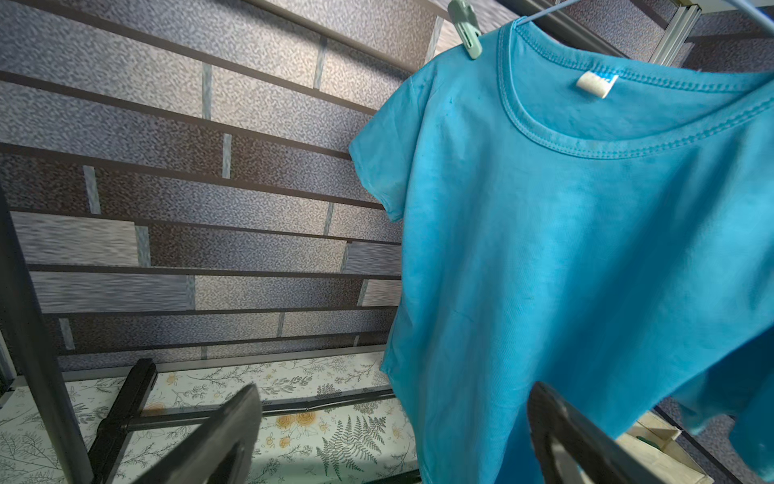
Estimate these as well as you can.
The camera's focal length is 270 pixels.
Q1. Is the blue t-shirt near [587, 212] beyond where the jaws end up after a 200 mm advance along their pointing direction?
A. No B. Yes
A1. A.

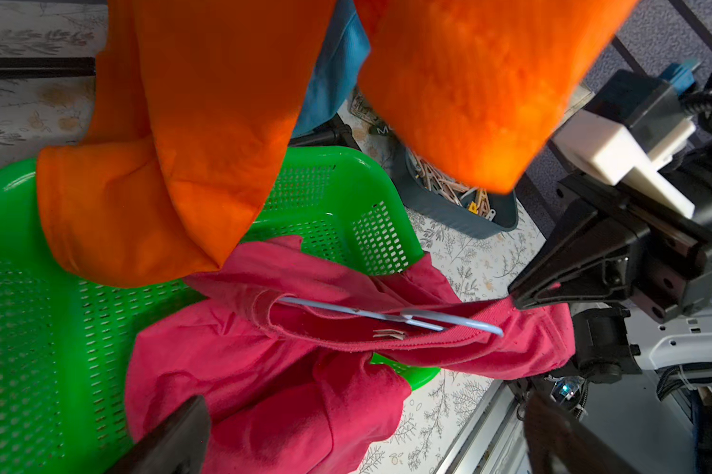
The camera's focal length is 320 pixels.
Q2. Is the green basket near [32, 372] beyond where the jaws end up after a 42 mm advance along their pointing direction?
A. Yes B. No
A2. A.

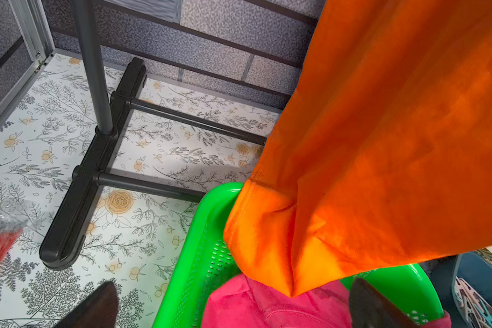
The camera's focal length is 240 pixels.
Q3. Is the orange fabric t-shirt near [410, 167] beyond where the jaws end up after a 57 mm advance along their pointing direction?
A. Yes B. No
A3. A.

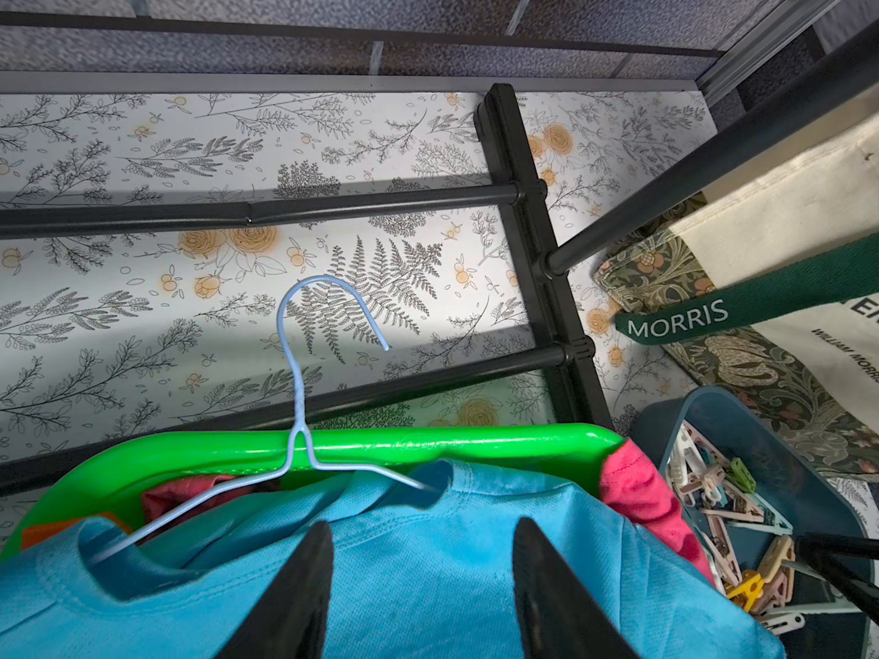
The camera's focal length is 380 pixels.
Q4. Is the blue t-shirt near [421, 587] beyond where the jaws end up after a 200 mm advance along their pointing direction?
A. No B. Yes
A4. A.

